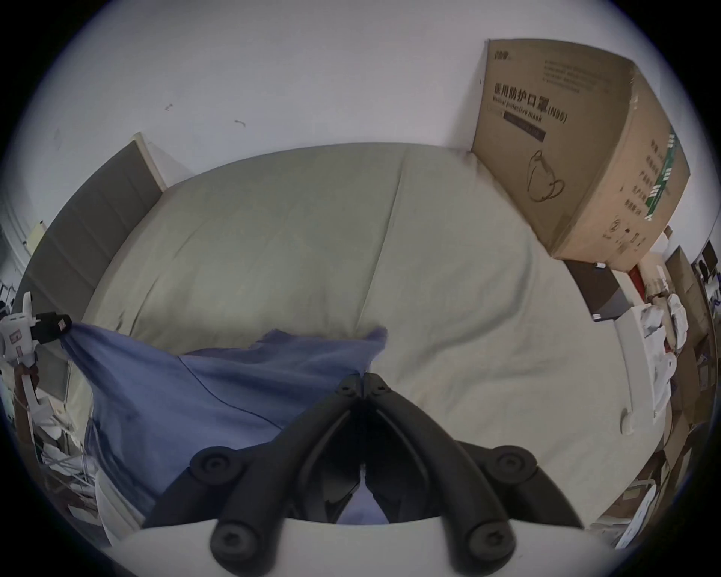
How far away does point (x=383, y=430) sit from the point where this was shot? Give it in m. 0.069 m
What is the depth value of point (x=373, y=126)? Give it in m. 0.645 m
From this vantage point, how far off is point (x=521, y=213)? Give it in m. 0.428 m
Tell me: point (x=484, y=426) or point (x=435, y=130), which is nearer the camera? point (x=484, y=426)
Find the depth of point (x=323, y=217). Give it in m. 0.414 m
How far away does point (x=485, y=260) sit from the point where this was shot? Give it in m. 0.337 m
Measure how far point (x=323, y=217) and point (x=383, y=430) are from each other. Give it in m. 0.406 m
